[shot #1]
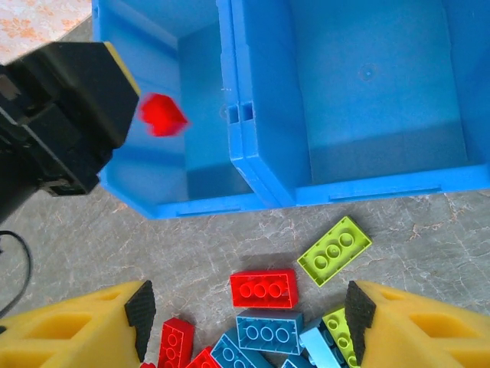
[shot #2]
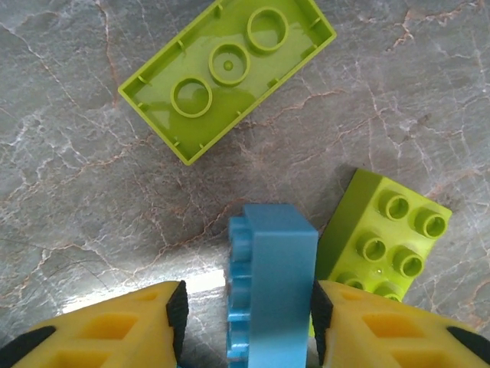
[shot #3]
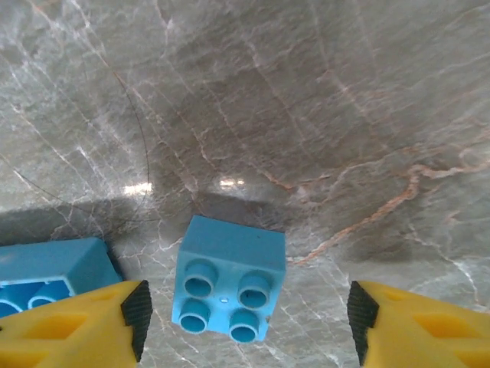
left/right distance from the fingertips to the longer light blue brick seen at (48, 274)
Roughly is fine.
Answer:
left 61 millimeters
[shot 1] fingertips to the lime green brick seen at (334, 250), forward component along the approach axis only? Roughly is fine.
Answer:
150 millimeters
